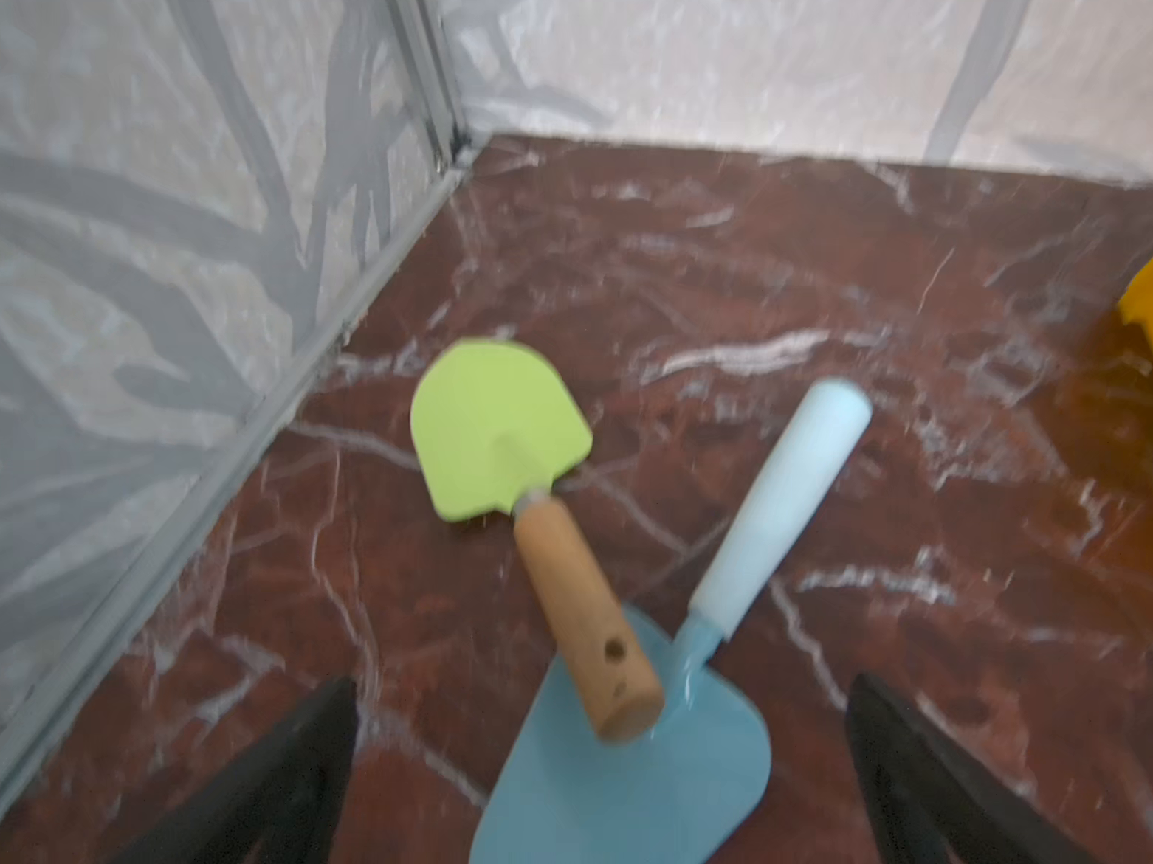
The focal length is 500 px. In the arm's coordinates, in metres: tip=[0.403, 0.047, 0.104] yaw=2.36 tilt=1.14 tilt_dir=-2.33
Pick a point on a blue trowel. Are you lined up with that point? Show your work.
Blue trowel: pixel (631, 783)
Where the gripper would land if it went straight down: (612, 741)
Gap right in the image ≈ 0.004 m
Gap up in the image ≈ -0.009 m
Image right, in the arm's axes = (cos(yaw), sin(yaw)) = (cos(2.36), sin(2.36)) = (-0.710, 0.704)
Image up, in the arm's axes = (-sin(yaw), cos(yaw)) = (-0.704, -0.710)
Move = gap right * image right + gap up * image up = 0.004 * (-0.710, 0.704) + (-0.009) * (-0.704, -0.710) = (0.003, 0.009) m
Goal = tip + move = (0.403, 0.047) + (0.003, 0.009) = (0.406, 0.056) m
Distance to move = sqrt(0.003^2 + 0.009^2) = 0.009 m
Lined up (within 0.02 m)? 0.009 < 0.02, so yes
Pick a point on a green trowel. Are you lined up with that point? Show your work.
Green trowel: pixel (500, 427)
Where the gripper would land if it went straight down: (612, 741)
Gap right in the image ≈ -0.050 m
Gap up in the image ≈ 0.120 m
Image right, in the arm's axes = (cos(yaw), sin(yaw)) = (cos(2.36), sin(2.36)) = (-0.710, 0.704)
Image up, in the arm's axes = (-sin(yaw), cos(yaw)) = (-0.704, -0.710)
Move = gap right * image right + gap up * image up = -0.050 * (-0.710, 0.704) + 0.120 * (-0.704, -0.710) = (-0.049, -0.120) m
Goal = tip + move = (0.403, 0.047) + (-0.049, -0.120) = (0.354, -0.073) m
Distance to move = sqrt((-0.049)^2 + (-0.120)^2) = 0.130 m
Lined up (within 0.02 m)? 0.130 >= 0.02, so no
